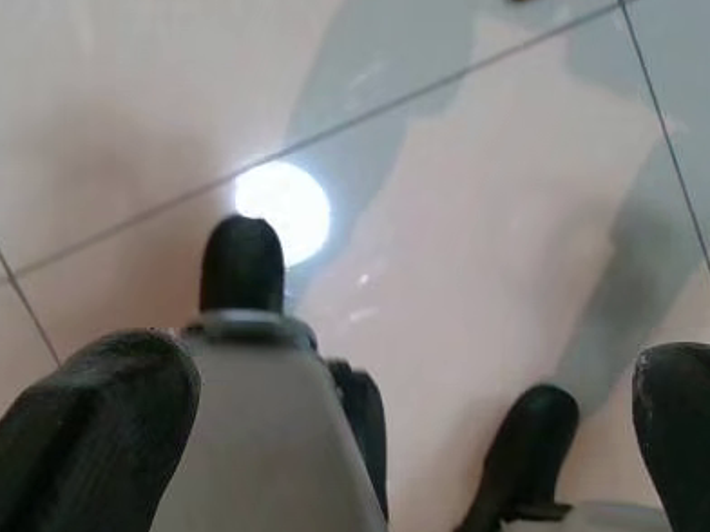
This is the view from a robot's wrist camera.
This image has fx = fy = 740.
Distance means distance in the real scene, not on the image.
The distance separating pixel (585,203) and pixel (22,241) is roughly 49.3 centimeters.
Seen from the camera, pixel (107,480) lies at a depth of 7.3 centimeters.
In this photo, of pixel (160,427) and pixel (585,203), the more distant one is pixel (585,203).
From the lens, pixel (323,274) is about 64.7 centimeters away.
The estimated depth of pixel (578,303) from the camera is 68.9 centimeters.
